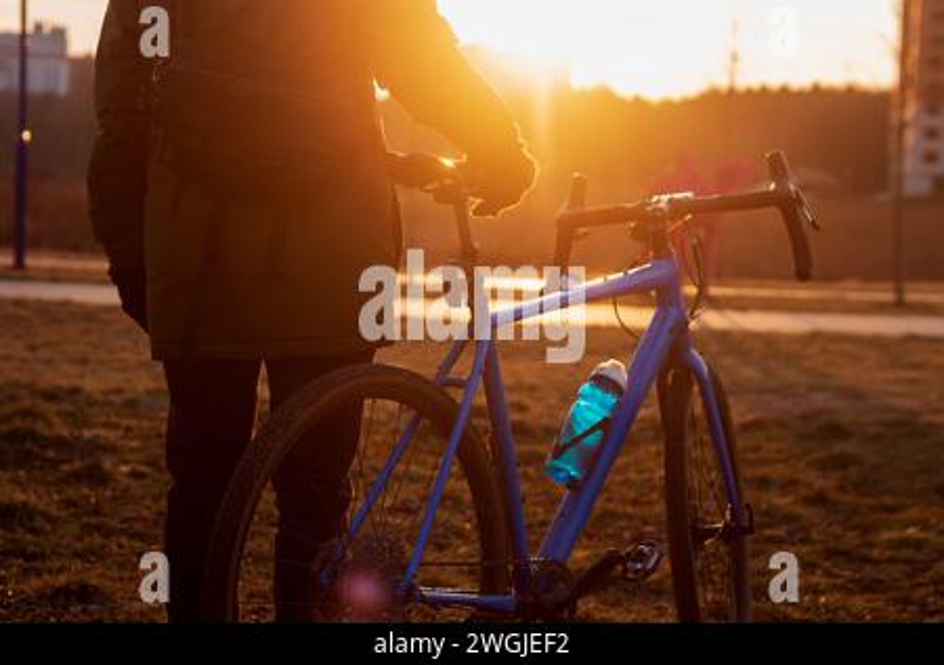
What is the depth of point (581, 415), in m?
3.223
